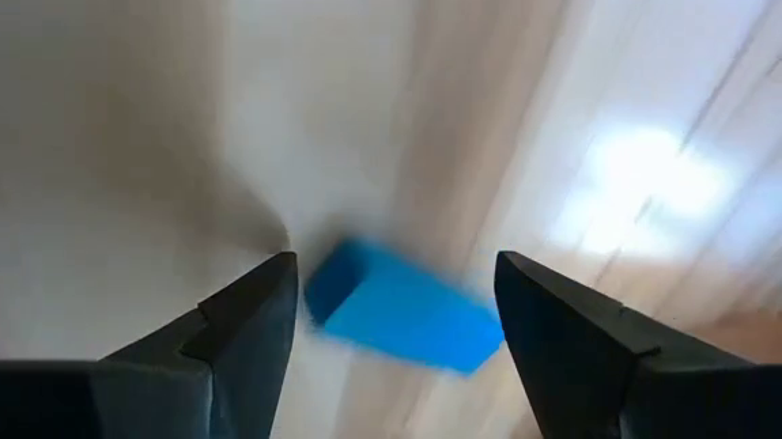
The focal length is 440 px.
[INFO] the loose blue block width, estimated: 0.029 meters
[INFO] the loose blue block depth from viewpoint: 0.123 meters
